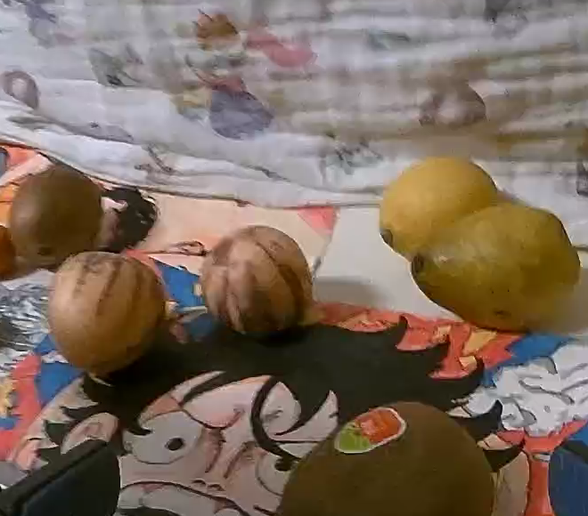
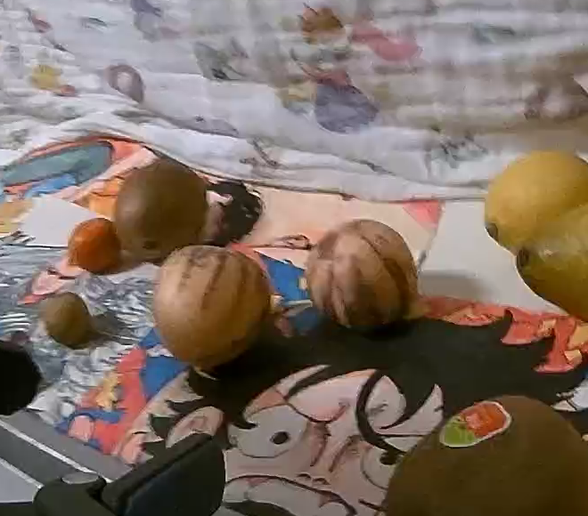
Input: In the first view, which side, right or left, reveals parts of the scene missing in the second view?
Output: right
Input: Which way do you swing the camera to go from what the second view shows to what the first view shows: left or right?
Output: right
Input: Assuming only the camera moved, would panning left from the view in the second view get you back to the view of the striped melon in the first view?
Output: no
